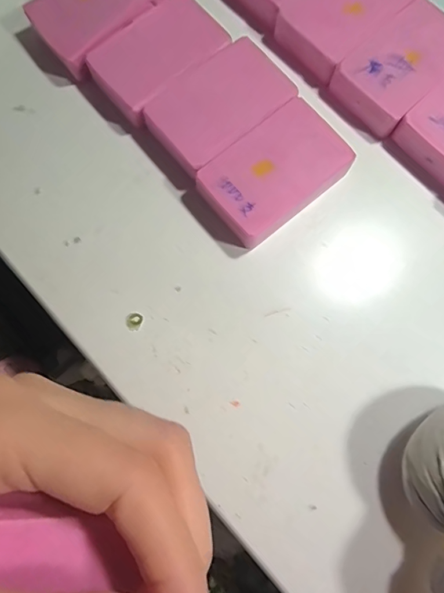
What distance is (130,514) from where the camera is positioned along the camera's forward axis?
0.307ft

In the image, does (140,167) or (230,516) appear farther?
(140,167)

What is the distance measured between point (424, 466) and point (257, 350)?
84 millimetres

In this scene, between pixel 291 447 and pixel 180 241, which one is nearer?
pixel 291 447

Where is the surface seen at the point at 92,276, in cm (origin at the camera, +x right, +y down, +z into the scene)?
(-6.6, -1.0, 21.4)

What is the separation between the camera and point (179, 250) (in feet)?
0.712

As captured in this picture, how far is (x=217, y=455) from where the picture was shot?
193 millimetres

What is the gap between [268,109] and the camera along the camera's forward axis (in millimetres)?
213

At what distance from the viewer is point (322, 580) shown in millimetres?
185

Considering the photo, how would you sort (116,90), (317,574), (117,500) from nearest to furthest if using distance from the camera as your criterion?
(117,500)
(317,574)
(116,90)

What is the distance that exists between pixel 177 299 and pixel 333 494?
0.380 ft

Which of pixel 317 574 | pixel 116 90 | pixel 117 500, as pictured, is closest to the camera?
pixel 117 500

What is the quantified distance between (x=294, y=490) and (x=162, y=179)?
167 mm

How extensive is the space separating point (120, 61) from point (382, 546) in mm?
265

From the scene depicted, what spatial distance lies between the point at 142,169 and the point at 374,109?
0.125 metres

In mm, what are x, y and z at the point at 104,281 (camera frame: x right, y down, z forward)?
(-59, -7, 213)

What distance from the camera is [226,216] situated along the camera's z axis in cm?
20.3

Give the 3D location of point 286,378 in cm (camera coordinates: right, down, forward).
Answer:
(3.1, 3.9, 20.2)

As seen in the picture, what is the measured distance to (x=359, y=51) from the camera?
8.66 inches

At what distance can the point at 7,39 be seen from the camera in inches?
9.48

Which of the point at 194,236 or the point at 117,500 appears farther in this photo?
the point at 194,236

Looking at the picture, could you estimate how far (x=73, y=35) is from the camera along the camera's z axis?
21.8cm

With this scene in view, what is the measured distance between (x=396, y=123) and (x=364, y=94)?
0.072ft
